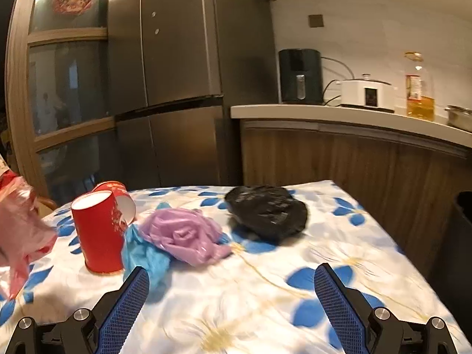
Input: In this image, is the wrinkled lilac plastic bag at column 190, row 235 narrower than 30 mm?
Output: no
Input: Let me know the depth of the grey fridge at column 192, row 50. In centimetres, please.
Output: Somewhere near 67.2 cm.
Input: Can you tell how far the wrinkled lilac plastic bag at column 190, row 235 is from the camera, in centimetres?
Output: Roughly 21.9 cm from the viewpoint.
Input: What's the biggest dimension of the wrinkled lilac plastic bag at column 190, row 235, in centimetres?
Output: It's 9.0 cm long.
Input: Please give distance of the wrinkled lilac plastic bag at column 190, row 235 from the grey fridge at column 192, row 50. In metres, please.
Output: 0.765 m
